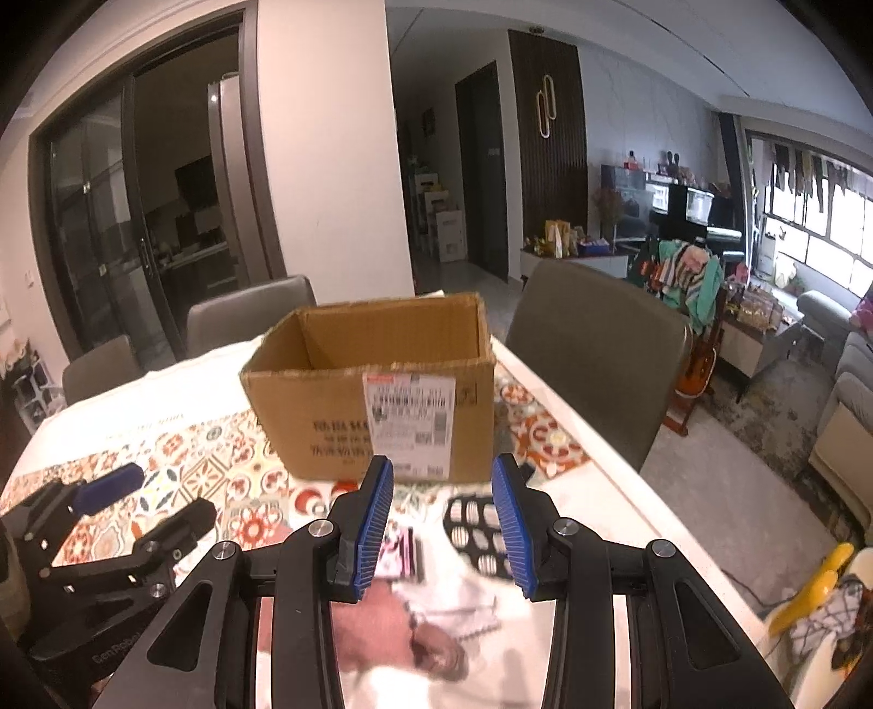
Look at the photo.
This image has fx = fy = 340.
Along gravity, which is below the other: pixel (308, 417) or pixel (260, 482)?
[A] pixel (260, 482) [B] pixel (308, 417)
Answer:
A
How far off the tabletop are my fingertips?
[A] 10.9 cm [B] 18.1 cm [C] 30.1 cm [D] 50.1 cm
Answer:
B
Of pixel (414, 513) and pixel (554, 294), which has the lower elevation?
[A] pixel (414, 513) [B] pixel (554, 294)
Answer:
A
